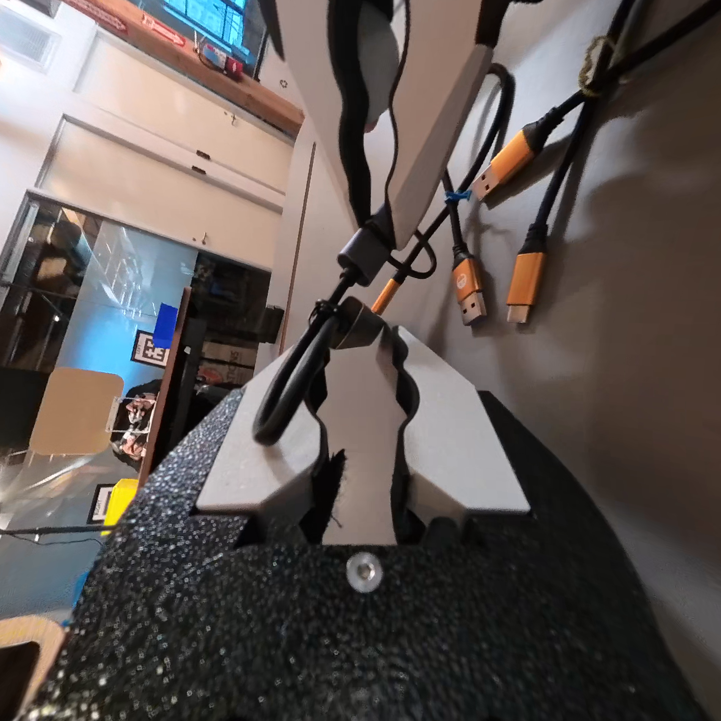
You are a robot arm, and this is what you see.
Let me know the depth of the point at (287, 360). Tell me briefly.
The z-distance from the camera to the point at (287, 360) is 3.8 in.
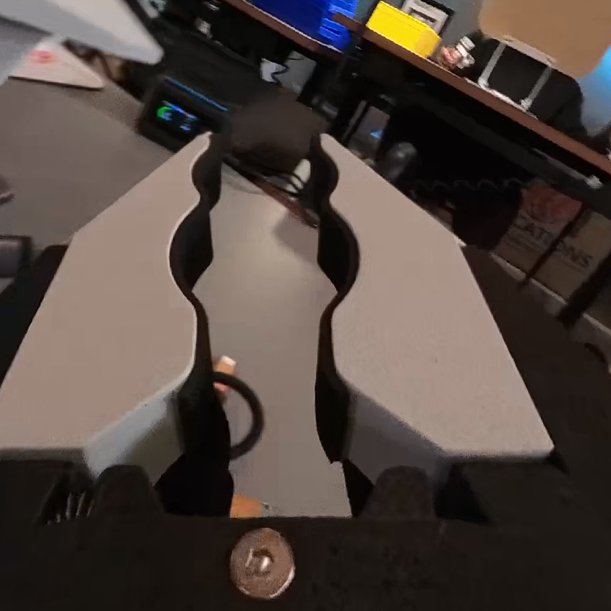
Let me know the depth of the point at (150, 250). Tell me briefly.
The z-distance from the camera to the point at (150, 250) is 3.6 in.
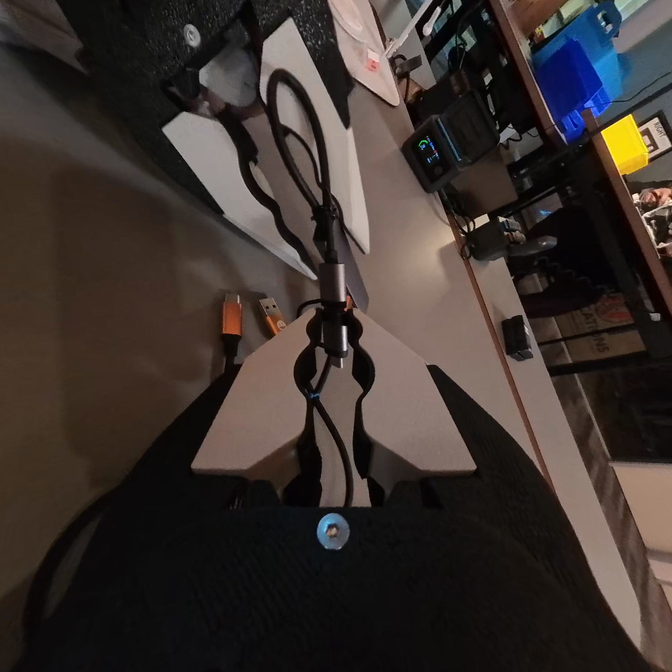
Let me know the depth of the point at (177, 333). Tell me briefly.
The z-distance from the camera to the point at (177, 333) is 5.9 in.
